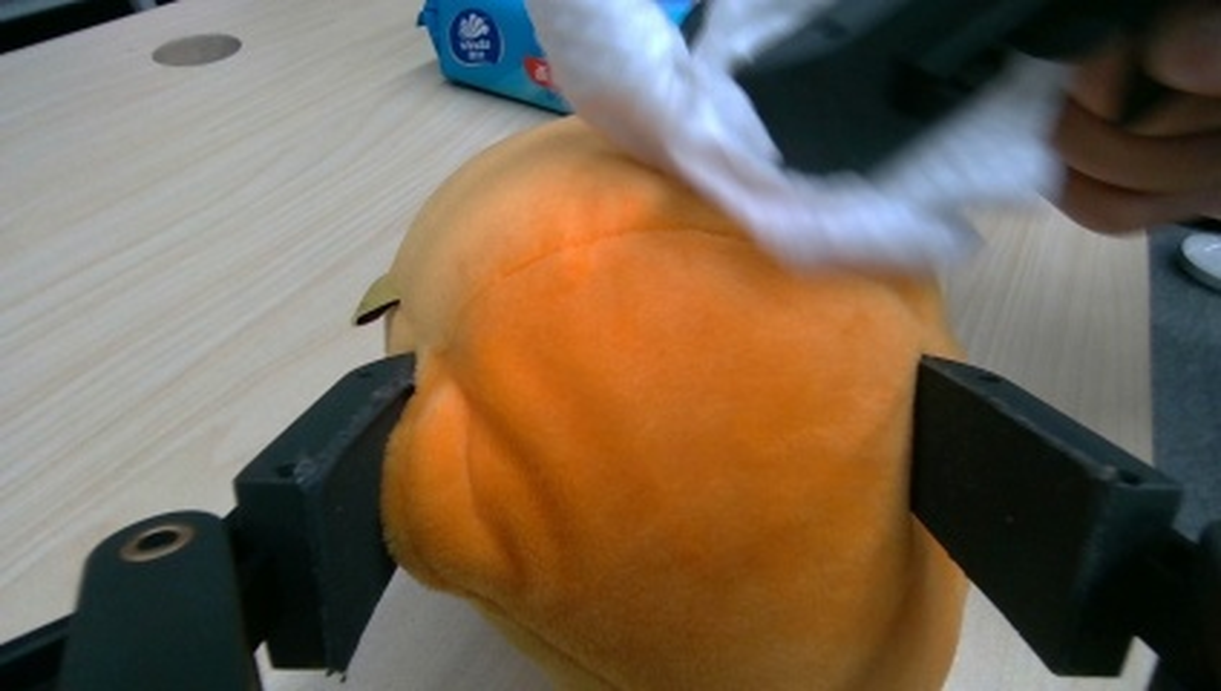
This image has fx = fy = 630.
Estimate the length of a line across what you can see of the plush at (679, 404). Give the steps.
Real size ≈ 6.5 cm
Endpoints: (410, 404), (911, 404)
Apparent size = 911 - 410 = 501 px
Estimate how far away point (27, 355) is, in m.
0.21
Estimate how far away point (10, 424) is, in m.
0.19
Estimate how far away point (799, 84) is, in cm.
7.5
